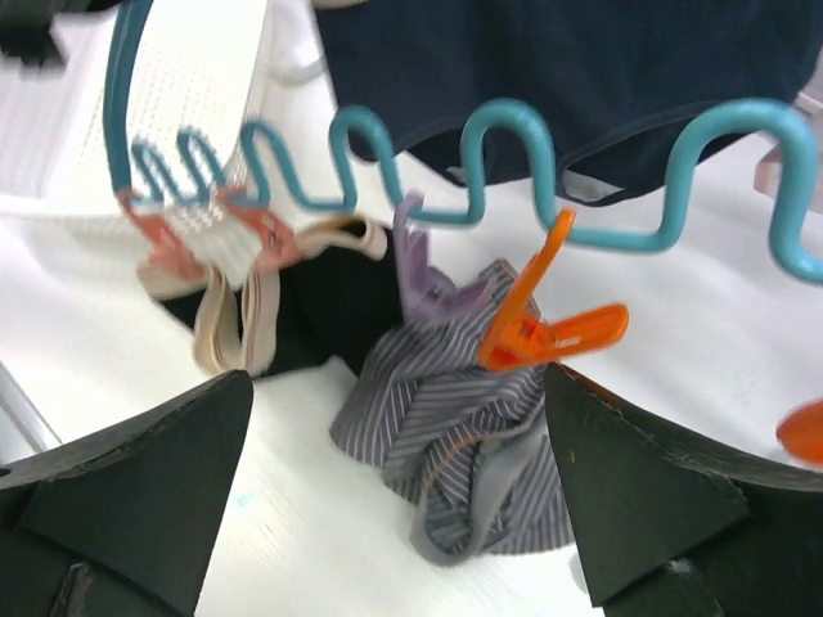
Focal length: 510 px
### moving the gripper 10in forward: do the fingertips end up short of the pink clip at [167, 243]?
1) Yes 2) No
2

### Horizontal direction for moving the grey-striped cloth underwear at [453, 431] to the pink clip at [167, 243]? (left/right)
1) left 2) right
1

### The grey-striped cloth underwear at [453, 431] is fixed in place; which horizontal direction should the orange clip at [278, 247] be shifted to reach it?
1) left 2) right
2

